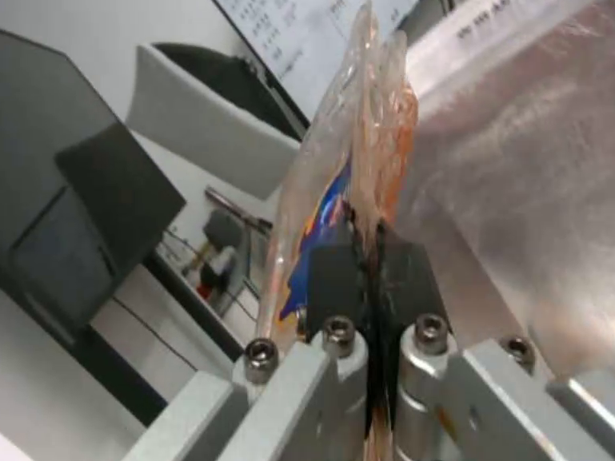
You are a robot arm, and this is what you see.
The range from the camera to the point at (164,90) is 144.4 cm.
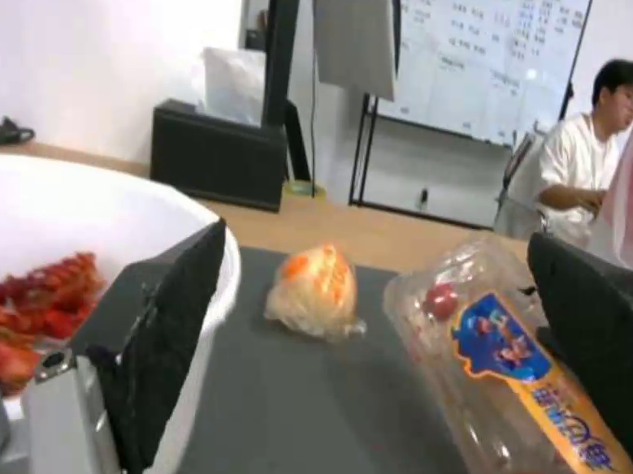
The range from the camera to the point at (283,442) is 26.3 cm.
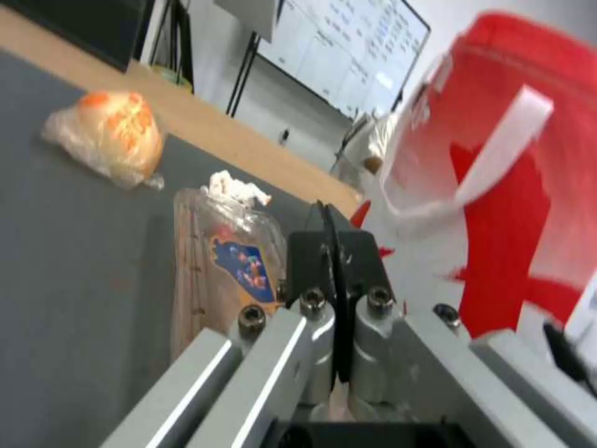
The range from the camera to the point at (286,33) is 275.1 cm.
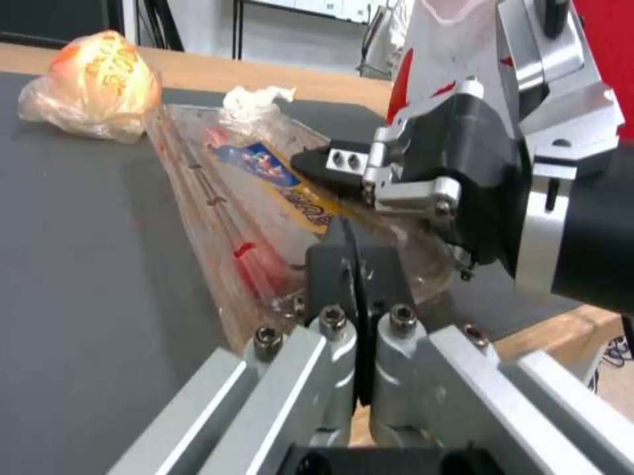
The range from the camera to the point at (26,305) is 13.0 cm.
